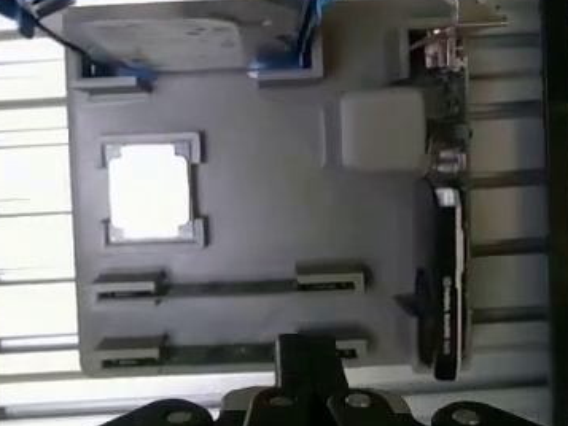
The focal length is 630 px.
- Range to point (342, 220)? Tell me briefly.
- Measured from the camera, point (342, 220) is 0.354 m away.
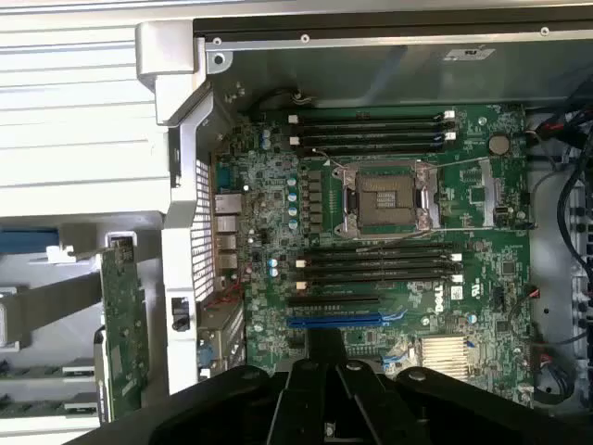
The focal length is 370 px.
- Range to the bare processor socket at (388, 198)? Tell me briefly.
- Measured from the camera, the bare processor socket at (388, 198) is 0.356 m away.
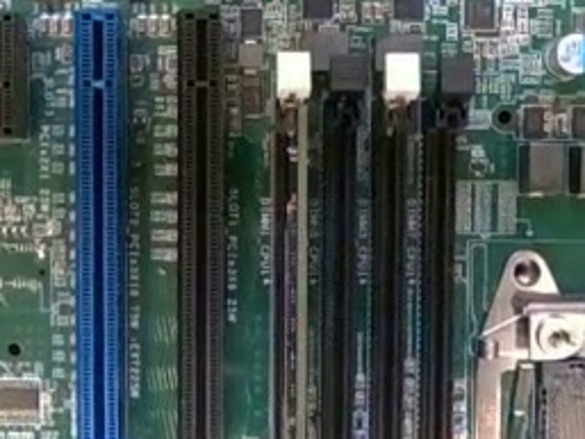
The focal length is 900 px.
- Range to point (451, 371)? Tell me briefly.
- Measured from the camera, point (451, 371) is 0.189 m away.
